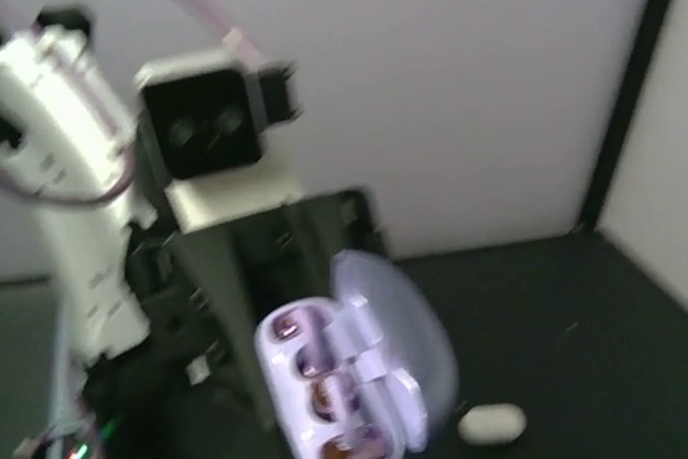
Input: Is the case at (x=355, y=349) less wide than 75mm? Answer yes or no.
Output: Yes
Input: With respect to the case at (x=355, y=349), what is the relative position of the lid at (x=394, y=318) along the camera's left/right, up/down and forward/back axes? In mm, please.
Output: 11 to the right, 10 up, 10 back
